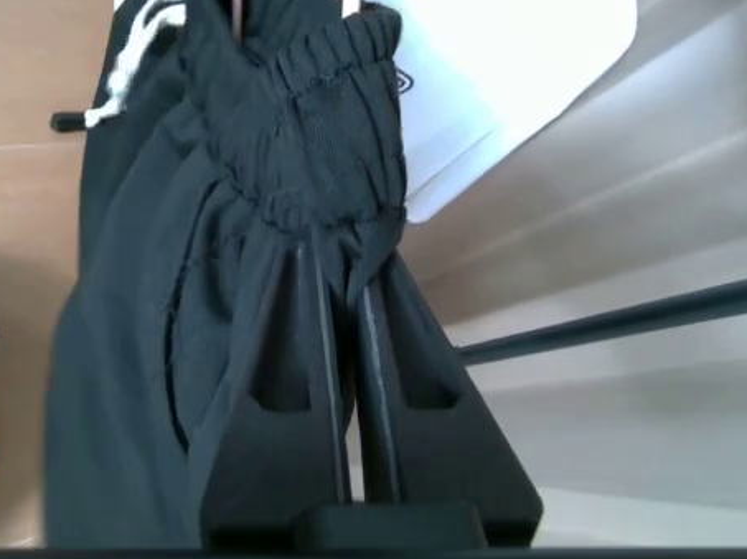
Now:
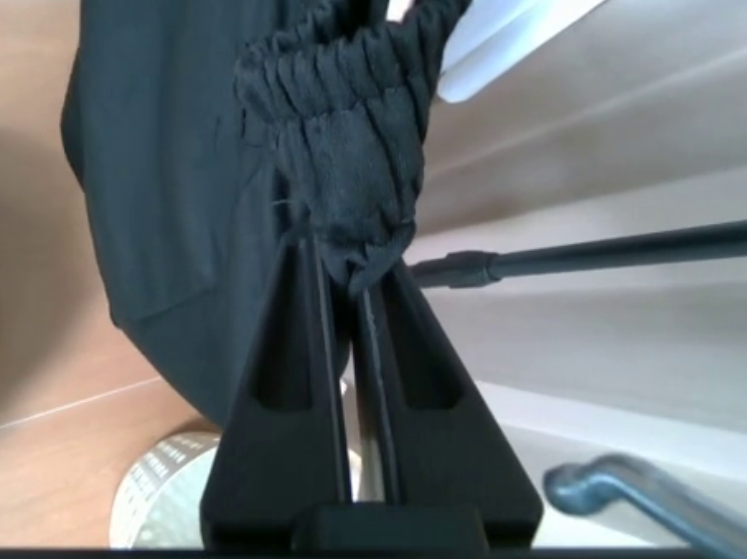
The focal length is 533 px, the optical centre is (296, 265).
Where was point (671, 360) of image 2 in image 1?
[636, 438]
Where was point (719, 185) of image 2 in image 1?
[641, 279]
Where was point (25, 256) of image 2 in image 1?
[32, 374]
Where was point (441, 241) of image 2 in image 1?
hidden
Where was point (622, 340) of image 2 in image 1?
[591, 423]
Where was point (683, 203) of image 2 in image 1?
[617, 296]
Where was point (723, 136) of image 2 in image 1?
[636, 239]
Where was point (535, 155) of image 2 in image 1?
[493, 262]
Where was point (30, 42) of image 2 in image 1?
[47, 182]
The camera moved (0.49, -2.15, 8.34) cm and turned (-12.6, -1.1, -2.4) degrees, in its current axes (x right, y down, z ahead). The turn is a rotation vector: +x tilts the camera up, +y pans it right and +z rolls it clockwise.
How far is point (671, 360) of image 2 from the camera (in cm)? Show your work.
In image 1: (636, 438)
Lens distortion: small
Corrected for the turn = (636, 438) rotated by (12.6, 1.1, 2.4) degrees = (629, 330)
Shift in x = 629 - 671 = -42 px
Pixels from centre = 629 - 296 = 333 px
Depth = (focal length * move right - pixels from centre * move ahead) / shift = (533 * 0.49 - 333 * 8.34) / (-42) = (261.17 - 2777.22) / (-42) = -2516.05 / (-42) = 59.9 cm
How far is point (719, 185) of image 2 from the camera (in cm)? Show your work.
In image 1: (641, 279)
Lens distortion: small
Corrected for the turn = (641, 279) rotated by (12.6, 1.1, 2.4) degrees = (663, 175)
Shift in x = 663 - 719 = -56 px
Pixels from centre = 663 - 296 = 367 px
Depth = (focal length * move right - pixels from centre * move ahead) / shift = (533 * 0.49 - 367 * 8.34) / (-56) = (261.17 - 3060.78) / (-56) = -2799.61 / (-56) = 50.0 cm
